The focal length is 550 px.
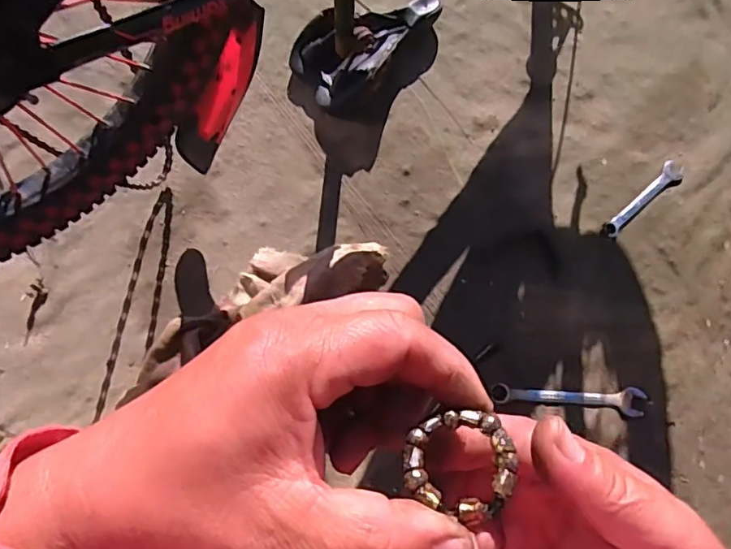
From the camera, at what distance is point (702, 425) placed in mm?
676

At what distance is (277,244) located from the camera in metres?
0.735

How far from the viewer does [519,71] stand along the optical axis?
0.776 metres

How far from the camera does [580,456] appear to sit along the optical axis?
183mm

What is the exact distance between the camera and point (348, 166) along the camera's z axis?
2.466 feet

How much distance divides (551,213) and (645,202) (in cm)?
12.4

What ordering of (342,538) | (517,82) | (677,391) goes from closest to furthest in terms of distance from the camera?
(342,538)
(677,391)
(517,82)

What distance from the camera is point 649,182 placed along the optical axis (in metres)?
0.731

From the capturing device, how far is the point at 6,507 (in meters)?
0.170

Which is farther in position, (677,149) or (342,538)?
(677,149)

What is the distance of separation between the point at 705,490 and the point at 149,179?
80.5 centimetres

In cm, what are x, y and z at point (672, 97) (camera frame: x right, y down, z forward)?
(43.5, -25.0, 76.6)

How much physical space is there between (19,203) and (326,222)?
0.354 m

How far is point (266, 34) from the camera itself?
2.631 ft

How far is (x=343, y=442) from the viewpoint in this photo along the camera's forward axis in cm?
20.9

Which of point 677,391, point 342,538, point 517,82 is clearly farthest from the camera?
point 517,82

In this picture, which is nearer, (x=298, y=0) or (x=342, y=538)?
(x=342, y=538)

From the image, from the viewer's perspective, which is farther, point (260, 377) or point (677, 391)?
point (677, 391)

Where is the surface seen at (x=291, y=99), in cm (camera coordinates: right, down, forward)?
(-10.4, -24.7, 77.4)

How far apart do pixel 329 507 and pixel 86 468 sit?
77mm

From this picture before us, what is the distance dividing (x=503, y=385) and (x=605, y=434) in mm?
137

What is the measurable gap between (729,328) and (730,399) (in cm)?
9.2

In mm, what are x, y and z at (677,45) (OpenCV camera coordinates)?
(455, -334, 787)
